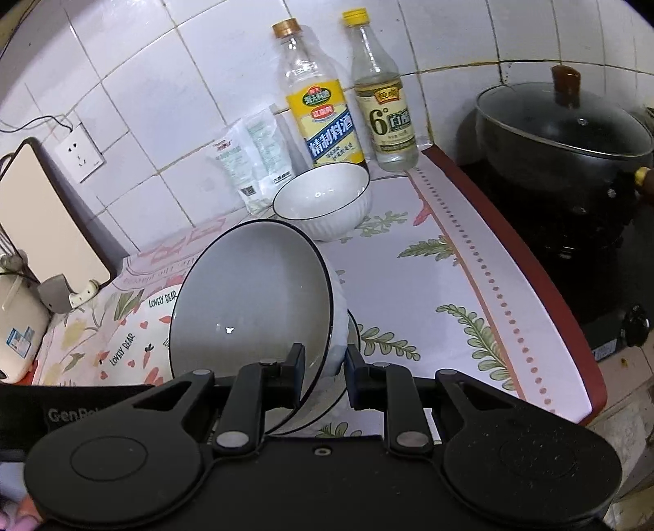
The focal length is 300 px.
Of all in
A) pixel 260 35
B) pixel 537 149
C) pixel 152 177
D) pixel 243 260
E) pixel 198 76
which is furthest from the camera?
pixel 152 177

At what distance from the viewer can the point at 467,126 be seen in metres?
0.415

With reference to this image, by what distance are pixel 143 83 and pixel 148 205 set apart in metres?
0.229

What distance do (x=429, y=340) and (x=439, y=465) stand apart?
7.87 inches

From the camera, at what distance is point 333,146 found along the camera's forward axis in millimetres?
387

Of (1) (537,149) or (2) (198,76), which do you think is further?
(2) (198,76)

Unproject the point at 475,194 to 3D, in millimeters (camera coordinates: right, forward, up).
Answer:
(191, 329, 110)

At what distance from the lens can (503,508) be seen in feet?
0.108

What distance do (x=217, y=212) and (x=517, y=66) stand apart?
0.598m

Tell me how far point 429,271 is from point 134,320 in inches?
13.06

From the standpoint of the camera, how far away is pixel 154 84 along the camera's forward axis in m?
0.348

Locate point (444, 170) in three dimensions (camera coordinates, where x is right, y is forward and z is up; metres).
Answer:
(0.174, 0.386, 0.161)

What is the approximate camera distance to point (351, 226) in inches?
13.34

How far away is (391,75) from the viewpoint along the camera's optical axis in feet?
1.077

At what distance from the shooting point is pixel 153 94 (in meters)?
0.359

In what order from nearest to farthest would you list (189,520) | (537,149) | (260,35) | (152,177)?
(189,520), (537,149), (260,35), (152,177)

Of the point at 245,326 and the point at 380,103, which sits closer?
the point at 245,326

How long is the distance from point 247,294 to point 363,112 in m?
0.329

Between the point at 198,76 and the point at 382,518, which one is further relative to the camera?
the point at 198,76

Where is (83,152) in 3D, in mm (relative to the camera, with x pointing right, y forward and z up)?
(-440, 392, 242)

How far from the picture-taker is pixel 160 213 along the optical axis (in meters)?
0.502

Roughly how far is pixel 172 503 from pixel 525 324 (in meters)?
0.261

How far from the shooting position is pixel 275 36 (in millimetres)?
325
